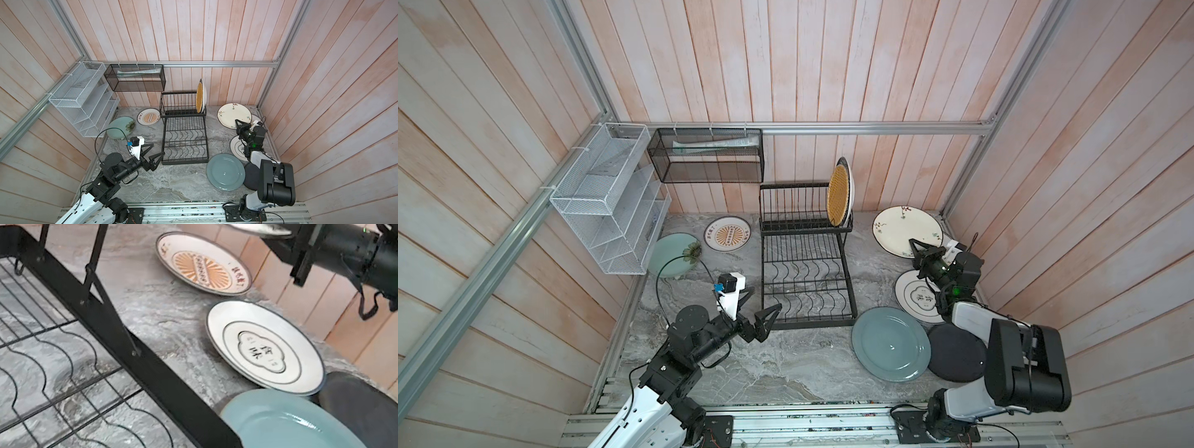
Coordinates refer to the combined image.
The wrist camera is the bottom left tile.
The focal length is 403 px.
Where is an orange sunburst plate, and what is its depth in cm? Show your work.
Position in the image: (203, 264)
Endpoints: (155, 241), (249, 288)
Size in pixels = sqrt((249 - 155)**2 + (288 - 241)**2) = 105 px
True size ~ 19.9 cm
Distance = focal length * true size / size in pixels = 403 * 19.9 / 105 = 76.4 cm
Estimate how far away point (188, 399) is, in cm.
42.6
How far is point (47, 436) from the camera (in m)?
0.405
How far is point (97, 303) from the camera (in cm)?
49.2
